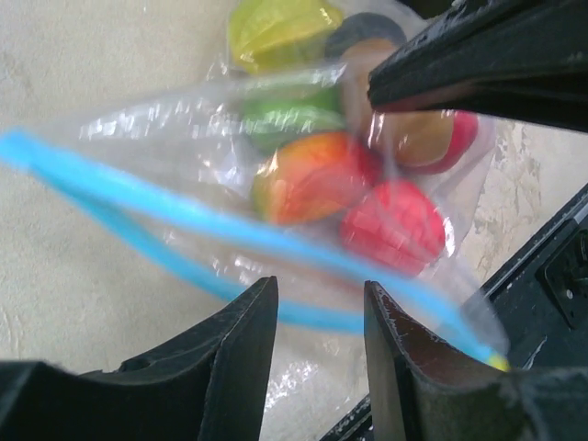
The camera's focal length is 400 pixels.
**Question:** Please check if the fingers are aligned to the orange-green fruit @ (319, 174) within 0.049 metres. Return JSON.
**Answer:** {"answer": true}

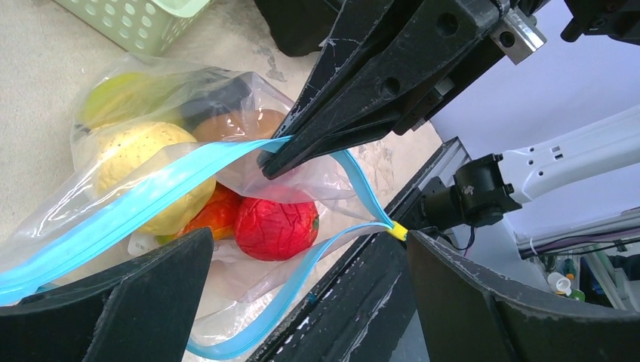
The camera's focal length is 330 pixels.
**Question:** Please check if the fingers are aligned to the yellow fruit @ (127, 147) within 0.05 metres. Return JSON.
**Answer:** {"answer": false}

